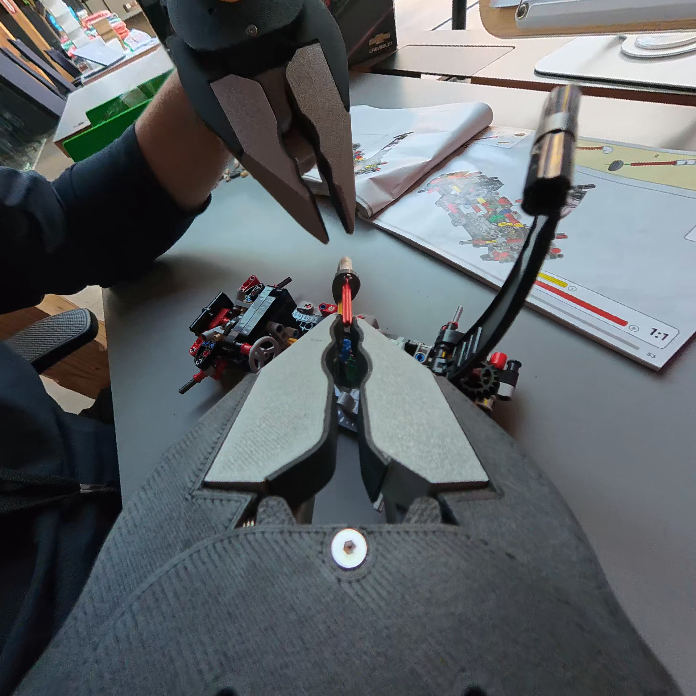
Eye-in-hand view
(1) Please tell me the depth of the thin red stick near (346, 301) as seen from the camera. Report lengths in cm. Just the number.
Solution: 14.6
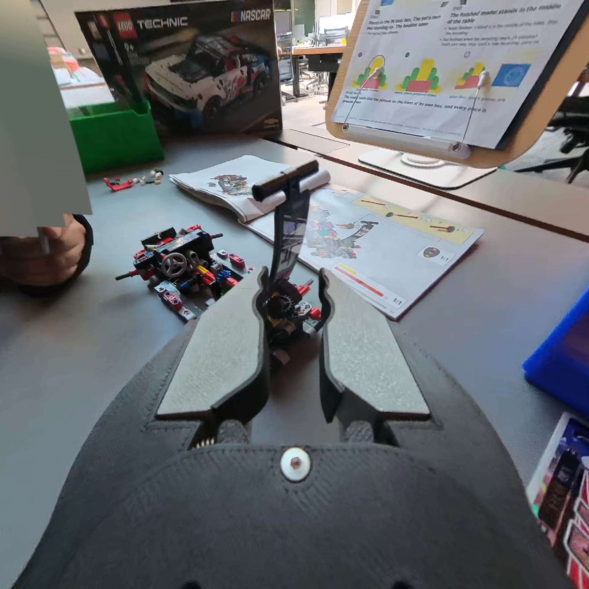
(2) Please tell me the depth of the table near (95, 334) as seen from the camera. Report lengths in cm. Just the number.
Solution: 23.9
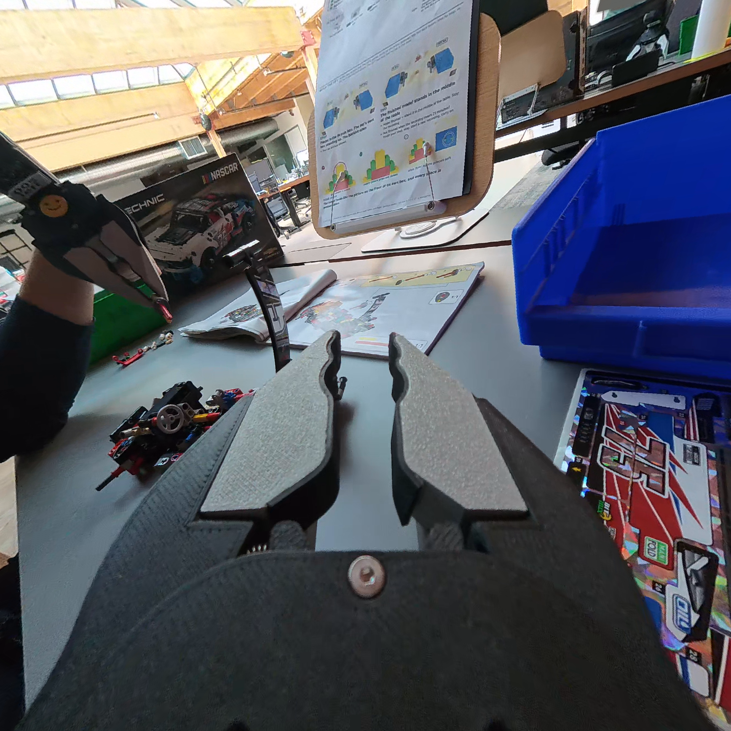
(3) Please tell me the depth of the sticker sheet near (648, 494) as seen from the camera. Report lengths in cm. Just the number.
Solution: 14.5
